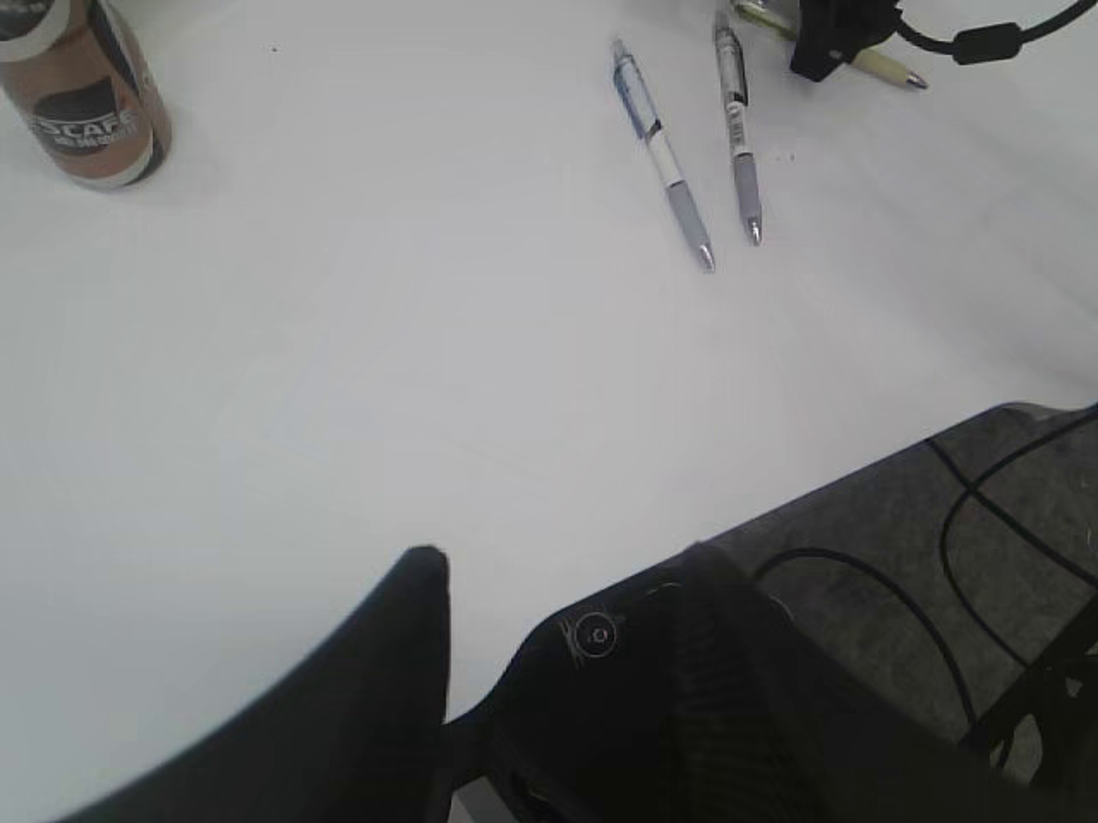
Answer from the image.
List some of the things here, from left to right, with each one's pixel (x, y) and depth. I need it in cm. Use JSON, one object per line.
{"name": "brown Nescafe can", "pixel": [74, 71], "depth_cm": 33.2}
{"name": "grey and black pen", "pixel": [627, 78], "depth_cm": 48.5}
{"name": "grey and black pen", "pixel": [729, 55], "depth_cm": 50.9}

